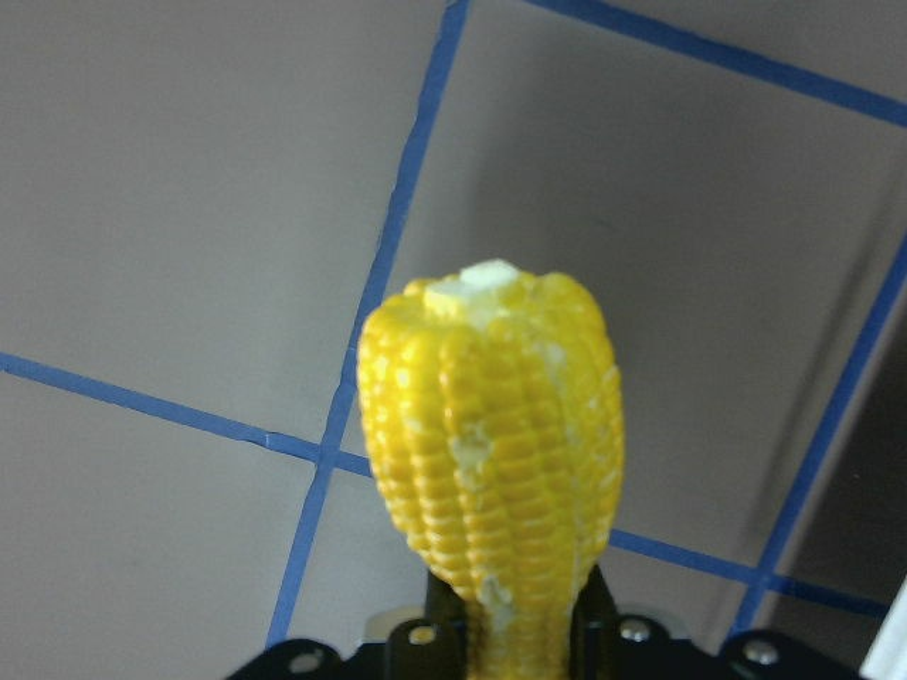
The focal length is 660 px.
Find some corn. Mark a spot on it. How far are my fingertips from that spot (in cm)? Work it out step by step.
Where the fingertips would meet: pixel (508, 578), depth ~ 16.0 cm
Corn: pixel (489, 378), depth ~ 11.1 cm
Forward = object depth - fingertip depth = 11.1 - 16.0 = -4.9 cm
Right of the fingertips ~ -0.7 cm
Down from the fingertips ~ -5.1 cm
Total distance = sqrt(forward**2 + right**2 + down**2) = sqrt((-4.9)**2 + (-0.7)**2 + (-5.1)**2) = 7.1 cm
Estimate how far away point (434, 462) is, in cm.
11.7
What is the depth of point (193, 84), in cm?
30.5
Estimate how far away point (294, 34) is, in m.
0.300
